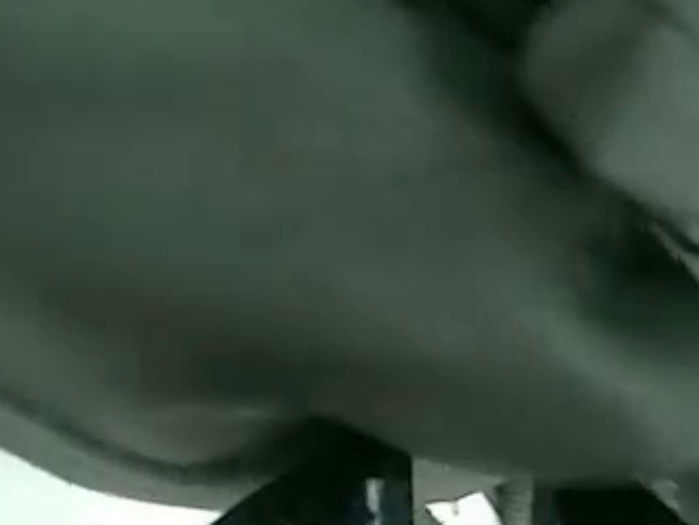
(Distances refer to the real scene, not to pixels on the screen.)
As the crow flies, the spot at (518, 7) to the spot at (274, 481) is six centimetres.
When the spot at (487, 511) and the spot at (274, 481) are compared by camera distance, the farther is the spot at (487, 511).
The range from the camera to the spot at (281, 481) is twelve centimetres.
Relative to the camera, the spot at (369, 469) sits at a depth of twelve centimetres.
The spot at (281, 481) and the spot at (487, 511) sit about four centimetres from each other.
